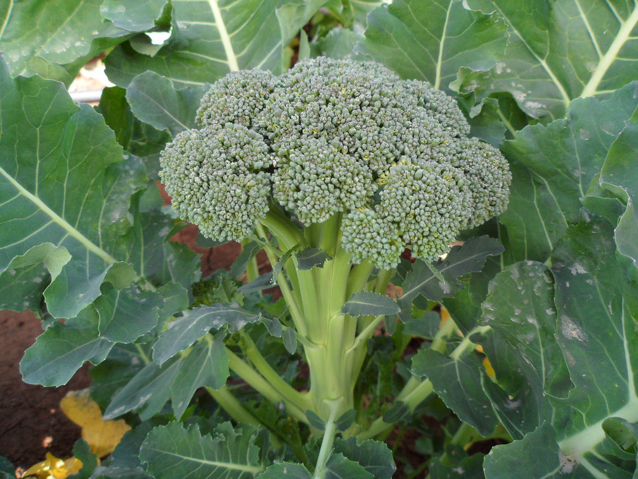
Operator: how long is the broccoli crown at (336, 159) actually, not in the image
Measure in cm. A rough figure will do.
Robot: About 15 centimetres.
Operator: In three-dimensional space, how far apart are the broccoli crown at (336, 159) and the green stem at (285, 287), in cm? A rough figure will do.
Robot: About 9 centimetres.
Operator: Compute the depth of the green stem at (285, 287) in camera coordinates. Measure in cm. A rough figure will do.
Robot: About 32 centimetres.
